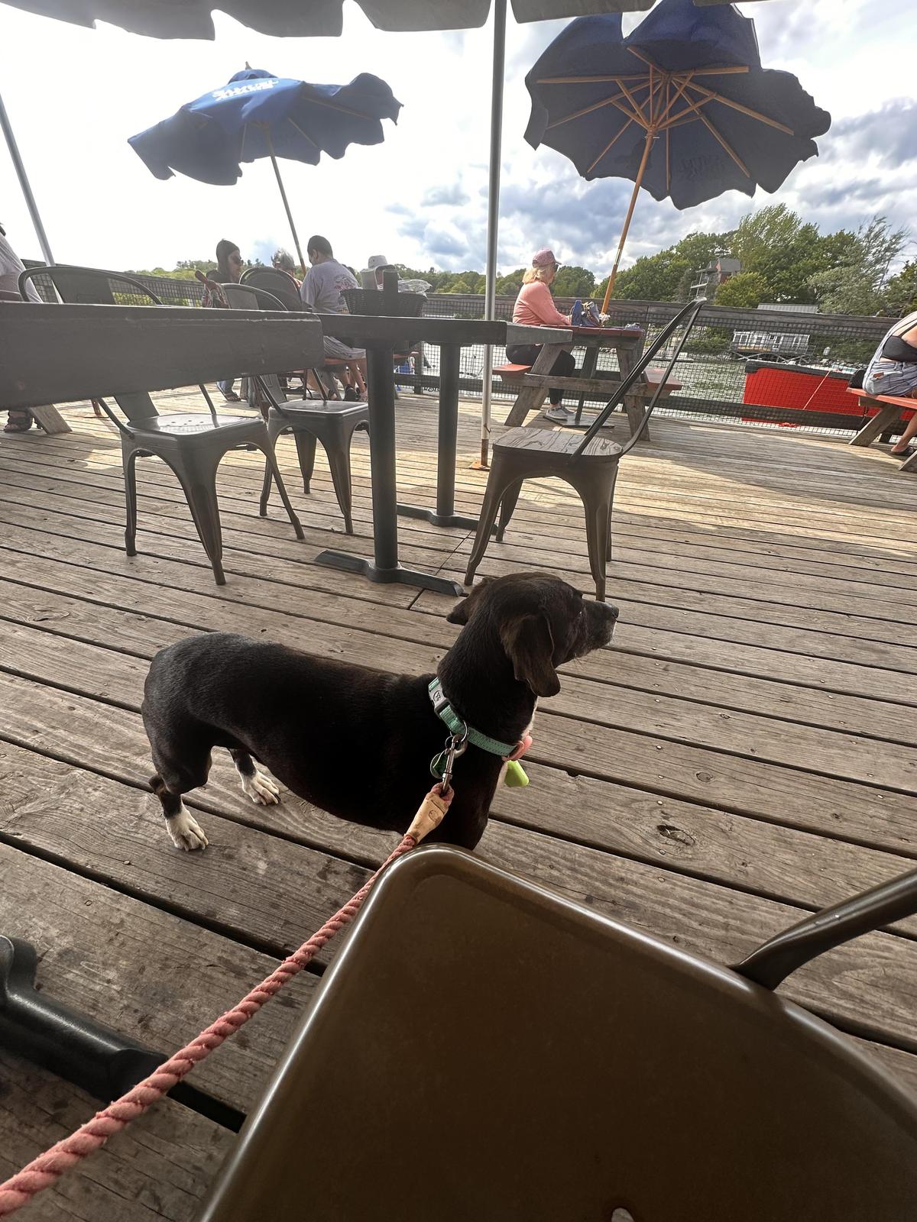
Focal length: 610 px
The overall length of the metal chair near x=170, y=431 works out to 1.0 m.
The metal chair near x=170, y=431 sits 1.6 m from the camera.
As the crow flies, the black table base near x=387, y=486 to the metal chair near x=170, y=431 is 0.6 m.
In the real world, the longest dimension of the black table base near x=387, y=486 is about 0.7 m.
